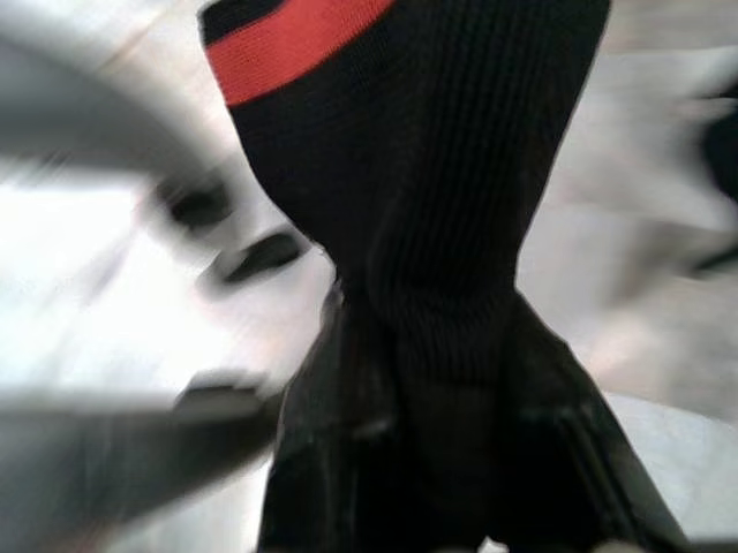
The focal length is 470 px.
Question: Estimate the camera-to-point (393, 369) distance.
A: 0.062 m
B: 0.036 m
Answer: A: 0.062 m

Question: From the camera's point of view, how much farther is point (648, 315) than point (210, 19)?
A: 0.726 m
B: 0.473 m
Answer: A: 0.726 m

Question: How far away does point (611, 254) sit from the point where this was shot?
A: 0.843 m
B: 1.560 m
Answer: A: 0.843 m

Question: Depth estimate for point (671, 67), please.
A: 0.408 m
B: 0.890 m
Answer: B: 0.890 m

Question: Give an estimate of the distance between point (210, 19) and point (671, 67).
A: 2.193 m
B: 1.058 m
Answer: B: 1.058 m

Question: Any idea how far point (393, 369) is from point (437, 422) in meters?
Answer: 0.009 m

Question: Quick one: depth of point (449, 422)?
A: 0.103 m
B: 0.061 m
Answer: B: 0.061 m

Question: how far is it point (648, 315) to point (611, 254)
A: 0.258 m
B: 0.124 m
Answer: B: 0.124 m

